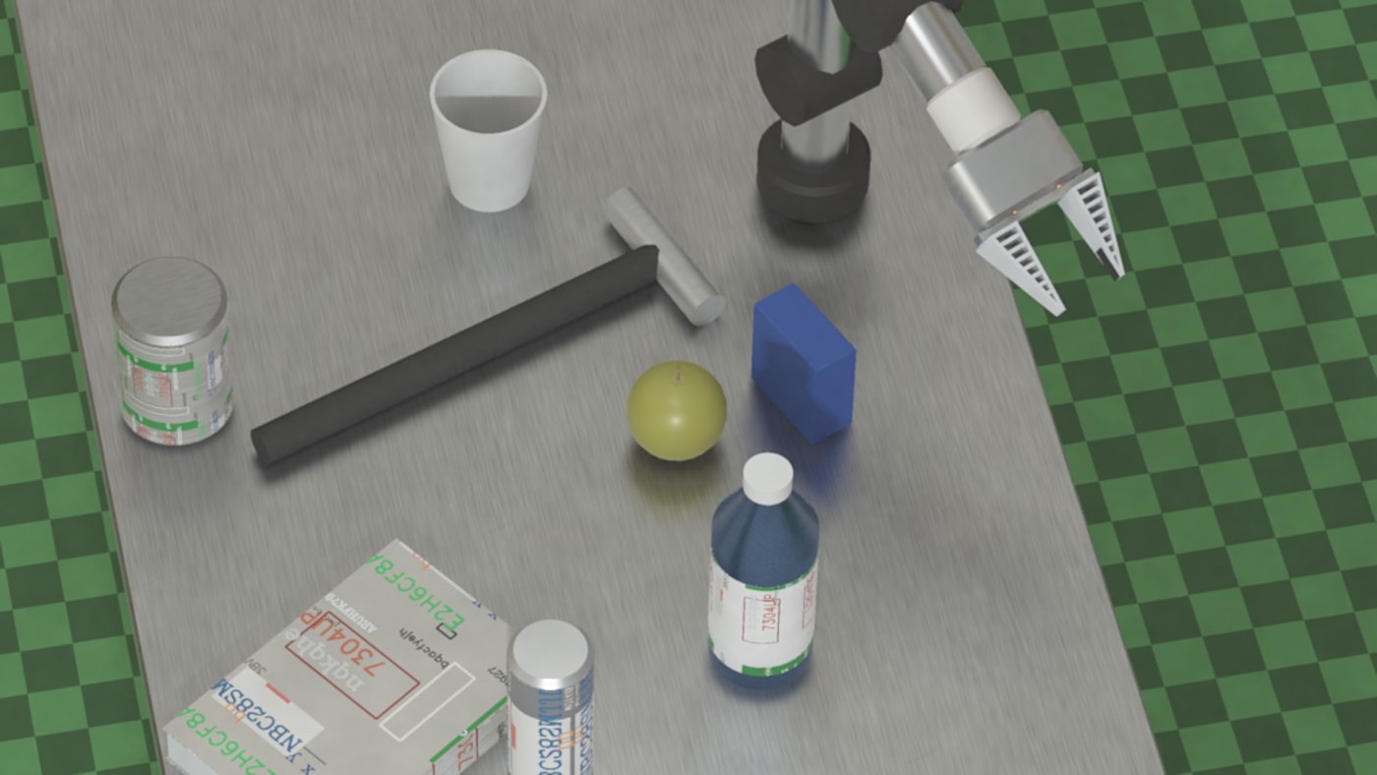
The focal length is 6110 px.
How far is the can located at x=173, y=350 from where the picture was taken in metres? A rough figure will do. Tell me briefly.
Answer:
The can located at x=173, y=350 sits about 3.9 m away.
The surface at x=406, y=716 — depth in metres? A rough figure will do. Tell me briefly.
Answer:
Depth: 3.8 m.
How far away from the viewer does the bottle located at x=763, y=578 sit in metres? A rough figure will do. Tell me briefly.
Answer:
Roughly 3.7 m.
